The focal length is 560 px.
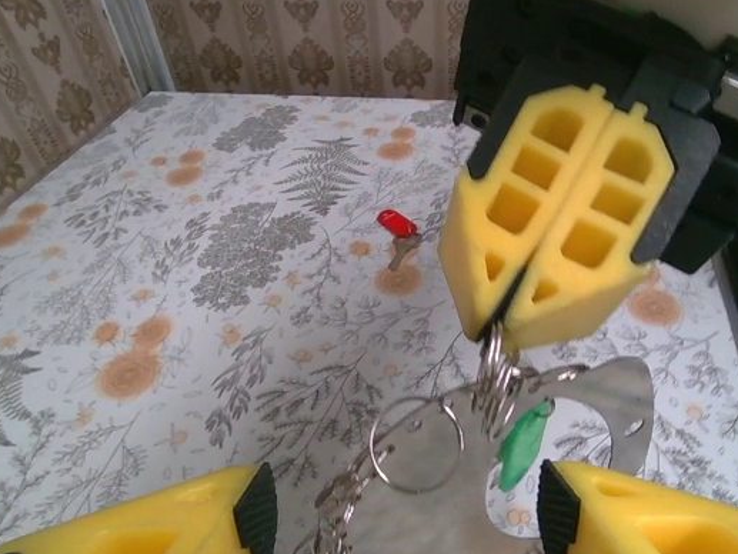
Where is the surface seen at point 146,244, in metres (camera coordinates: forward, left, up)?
(0.541, 0.212, 0.031)

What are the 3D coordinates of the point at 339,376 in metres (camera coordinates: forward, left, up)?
(0.398, 0.021, -0.071)

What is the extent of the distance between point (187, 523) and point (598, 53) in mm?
142

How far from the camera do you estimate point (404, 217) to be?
52.8 centimetres

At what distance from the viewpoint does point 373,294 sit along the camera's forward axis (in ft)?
1.503

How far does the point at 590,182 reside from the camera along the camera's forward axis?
12.9 cm

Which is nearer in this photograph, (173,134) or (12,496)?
(12,496)

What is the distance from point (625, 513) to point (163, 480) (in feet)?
1.109

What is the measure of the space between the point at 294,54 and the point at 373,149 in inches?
10.03

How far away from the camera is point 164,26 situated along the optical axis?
0.820m

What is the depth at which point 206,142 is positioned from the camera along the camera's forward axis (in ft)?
2.265

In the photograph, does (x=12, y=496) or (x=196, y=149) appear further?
(x=196, y=149)

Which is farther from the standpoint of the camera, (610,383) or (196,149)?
(196,149)

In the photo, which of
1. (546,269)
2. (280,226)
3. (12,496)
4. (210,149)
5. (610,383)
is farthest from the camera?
(210,149)

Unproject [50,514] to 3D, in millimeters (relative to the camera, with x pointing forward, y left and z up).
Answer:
(341, 193, -144)

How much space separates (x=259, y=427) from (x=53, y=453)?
137 millimetres

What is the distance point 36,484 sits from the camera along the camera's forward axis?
358 millimetres

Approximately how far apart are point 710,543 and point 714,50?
135 millimetres

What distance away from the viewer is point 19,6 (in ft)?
2.165

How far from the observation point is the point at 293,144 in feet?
2.178

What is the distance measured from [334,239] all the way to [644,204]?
1.326 ft

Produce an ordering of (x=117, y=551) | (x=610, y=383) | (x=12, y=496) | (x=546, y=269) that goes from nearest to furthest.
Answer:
(x=117, y=551) < (x=546, y=269) < (x=610, y=383) < (x=12, y=496)

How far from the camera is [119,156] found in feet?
2.237
